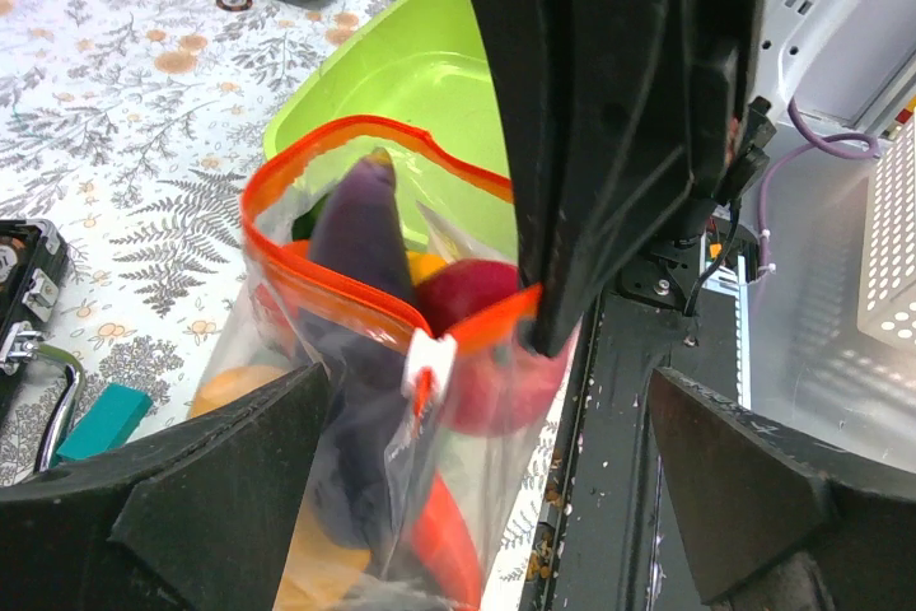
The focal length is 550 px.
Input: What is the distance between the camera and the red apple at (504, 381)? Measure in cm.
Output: 17.0
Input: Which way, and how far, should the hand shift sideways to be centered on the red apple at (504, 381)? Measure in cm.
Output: right by 0.5
